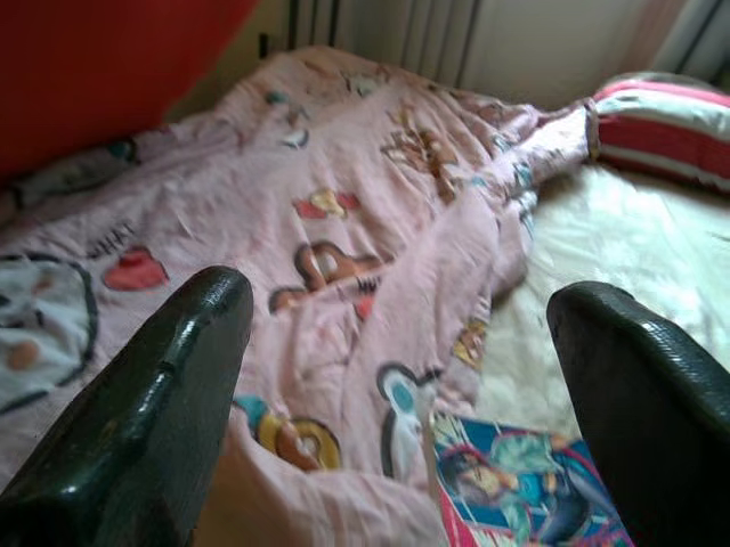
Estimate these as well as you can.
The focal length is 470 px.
less depth (the surface at <497, 122> vs the surface at <34, 196>) = The surface at <34, 196>.
proximity winner the surface at <621, 277> vs the surface at <350, 486> = The surface at <350, 486>.
more distant: the surface at <59, 309> or the surface at <562, 227> = The surface at <562, 227>.
sensor-to-surface at <82, 266> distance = 497 mm.
d(the surface at <562, 227>, the surface at <34, 196>) = 850 mm.
